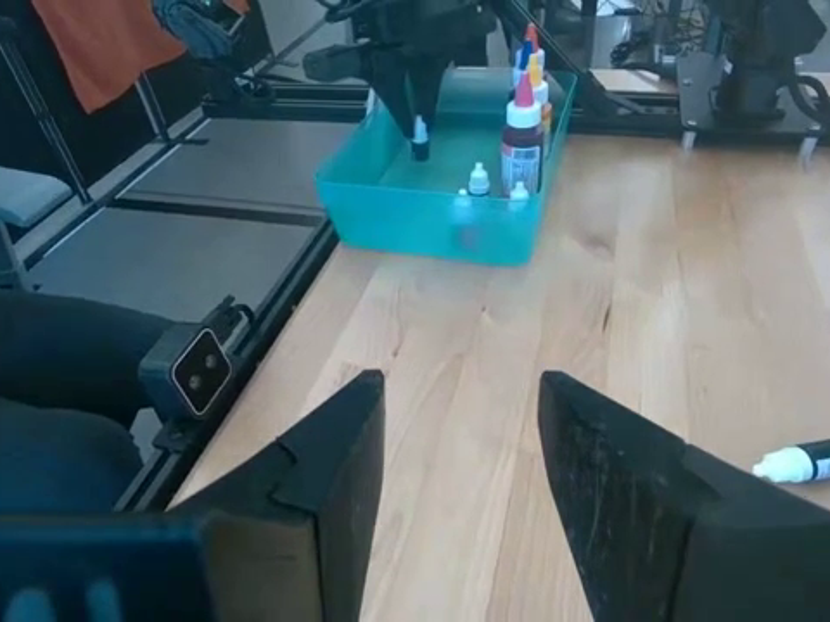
1. How far forward is the small bottle near column 815, row 460, measured from the fingertips along where the gripper points? Measure in centimetres. Just the number.
14.6
2. In this wrist-cam shot, is the small bottle near column 815, row 460 on the left or the right side of the fingers?
right
3. How far is the small bottle near column 815, row 460 displaced vertically from the end effector's aim, in the end effector frame? Measure in centimetres. Just the number. Positive means down.
+12.0
